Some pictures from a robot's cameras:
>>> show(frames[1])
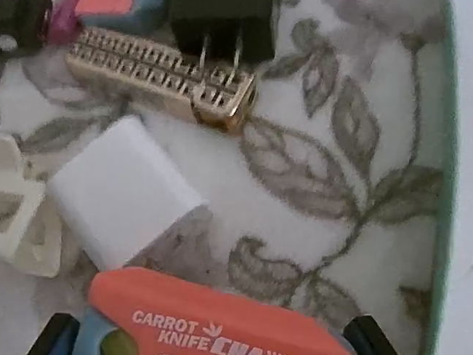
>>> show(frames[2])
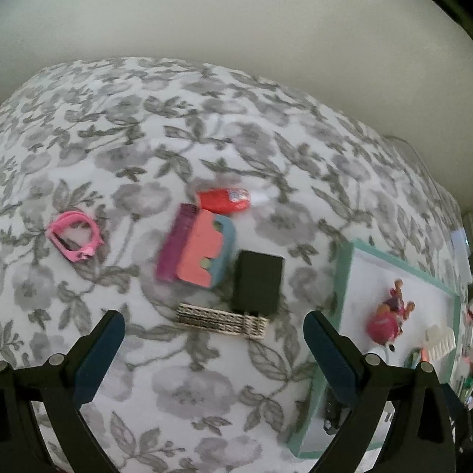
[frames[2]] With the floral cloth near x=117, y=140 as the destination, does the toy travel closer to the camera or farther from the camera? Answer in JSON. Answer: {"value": "farther"}
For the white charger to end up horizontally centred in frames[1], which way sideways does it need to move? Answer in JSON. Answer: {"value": "right"}
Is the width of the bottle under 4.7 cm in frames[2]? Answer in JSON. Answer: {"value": true}
